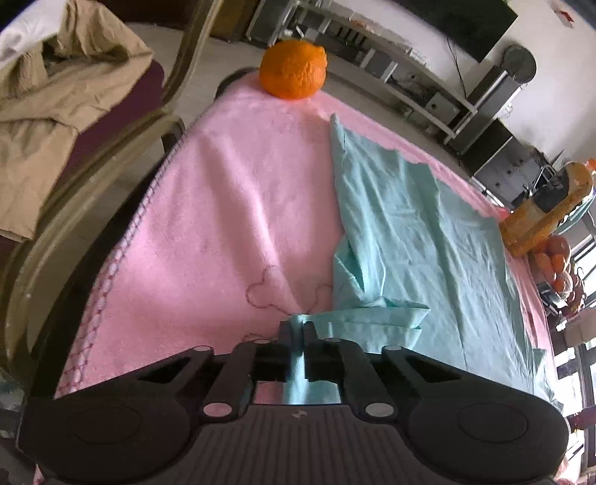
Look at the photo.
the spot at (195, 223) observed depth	7.3 in.
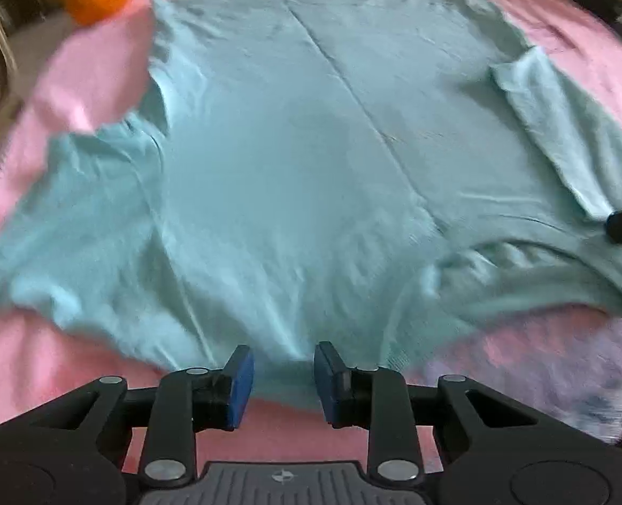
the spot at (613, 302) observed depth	6.6 in.
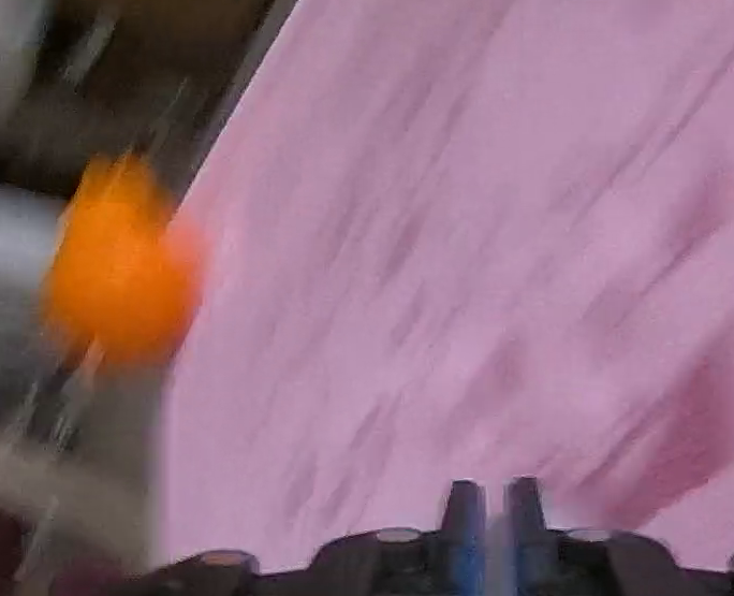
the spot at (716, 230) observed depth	5.0 in.
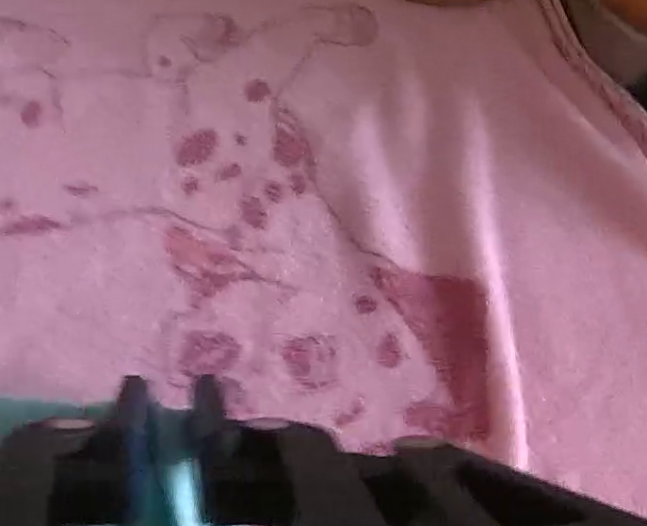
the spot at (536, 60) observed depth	10.8 in.
